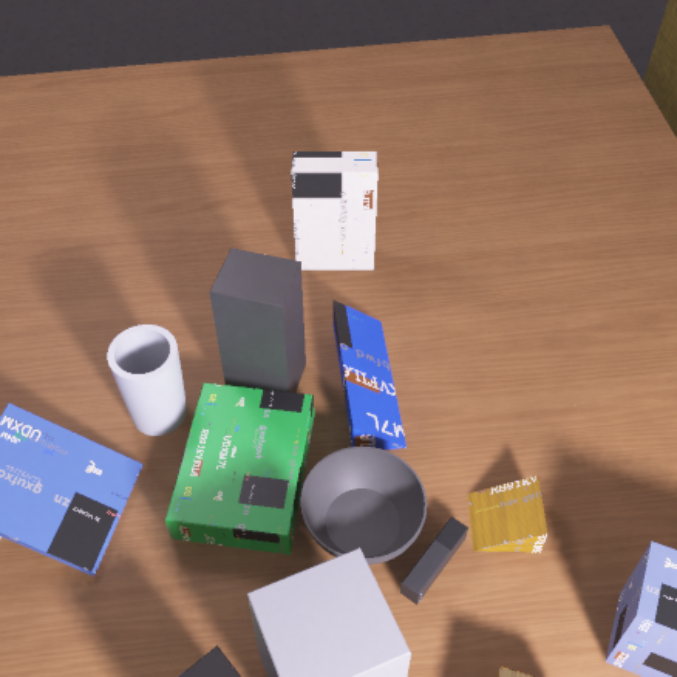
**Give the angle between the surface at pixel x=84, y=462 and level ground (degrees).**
26°

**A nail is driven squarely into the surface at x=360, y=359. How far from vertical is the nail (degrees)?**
40°

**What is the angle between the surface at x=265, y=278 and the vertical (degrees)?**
90°

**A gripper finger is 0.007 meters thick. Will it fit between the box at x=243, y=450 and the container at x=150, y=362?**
yes

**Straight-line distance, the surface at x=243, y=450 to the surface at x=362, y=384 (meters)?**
0.109 meters

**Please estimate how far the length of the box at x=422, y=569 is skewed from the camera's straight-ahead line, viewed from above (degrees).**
37°

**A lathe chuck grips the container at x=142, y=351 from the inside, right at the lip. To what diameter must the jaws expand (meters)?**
0.041 meters

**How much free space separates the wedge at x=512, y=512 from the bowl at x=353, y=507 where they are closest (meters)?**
0.042 meters

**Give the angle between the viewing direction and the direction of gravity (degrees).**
39°

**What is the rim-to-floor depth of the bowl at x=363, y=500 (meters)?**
0.031 meters

